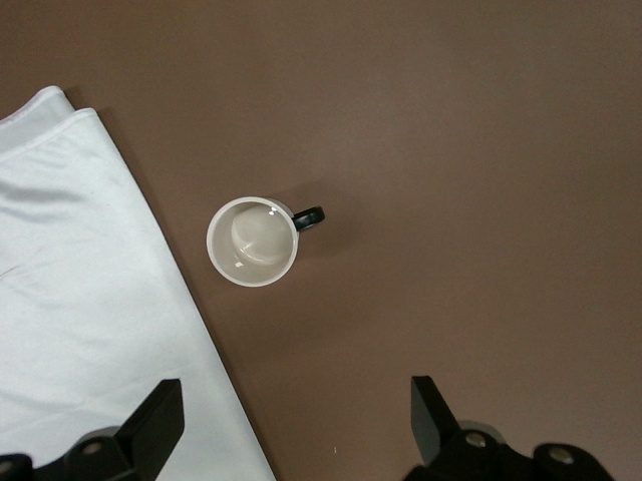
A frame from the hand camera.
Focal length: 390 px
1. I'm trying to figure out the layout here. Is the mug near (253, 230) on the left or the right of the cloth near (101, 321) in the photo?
right
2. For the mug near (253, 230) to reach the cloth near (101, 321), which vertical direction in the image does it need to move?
down
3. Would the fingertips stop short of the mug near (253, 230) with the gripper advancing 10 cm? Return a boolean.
true
